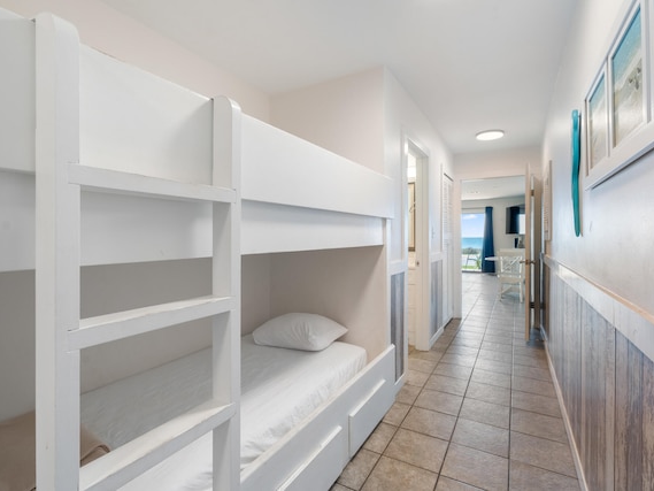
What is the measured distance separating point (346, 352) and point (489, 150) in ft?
12.0

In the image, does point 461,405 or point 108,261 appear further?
point 461,405

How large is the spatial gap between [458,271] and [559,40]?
10.3 ft

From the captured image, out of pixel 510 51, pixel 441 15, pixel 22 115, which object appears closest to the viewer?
pixel 22 115

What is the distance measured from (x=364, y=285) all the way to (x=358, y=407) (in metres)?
0.81

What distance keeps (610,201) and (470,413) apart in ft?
5.43

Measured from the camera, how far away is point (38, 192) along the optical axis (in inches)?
21.8

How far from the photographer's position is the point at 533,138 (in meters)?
3.87

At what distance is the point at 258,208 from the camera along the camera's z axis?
1053mm

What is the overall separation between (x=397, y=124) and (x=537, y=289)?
110 inches

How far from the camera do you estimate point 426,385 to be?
258 cm

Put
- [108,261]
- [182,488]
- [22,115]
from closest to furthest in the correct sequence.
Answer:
1. [22,115]
2. [108,261]
3. [182,488]

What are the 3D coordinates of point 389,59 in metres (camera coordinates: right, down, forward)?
(0.42, -1.26, 2.19)

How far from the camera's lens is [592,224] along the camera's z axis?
1.35 m

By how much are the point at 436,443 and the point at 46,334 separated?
1.96m

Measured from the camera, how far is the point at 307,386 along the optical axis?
1587 mm

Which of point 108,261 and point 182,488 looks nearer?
point 108,261

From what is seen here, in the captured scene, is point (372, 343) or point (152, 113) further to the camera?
point (372, 343)

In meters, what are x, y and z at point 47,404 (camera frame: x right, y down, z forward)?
(-0.47, 0.27, 0.55)

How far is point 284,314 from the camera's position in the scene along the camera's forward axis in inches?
98.7

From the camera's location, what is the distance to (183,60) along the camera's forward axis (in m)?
2.08

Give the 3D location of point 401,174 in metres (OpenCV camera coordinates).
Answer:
(0.59, -0.56, 2.55)

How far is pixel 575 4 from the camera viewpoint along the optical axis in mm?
1657
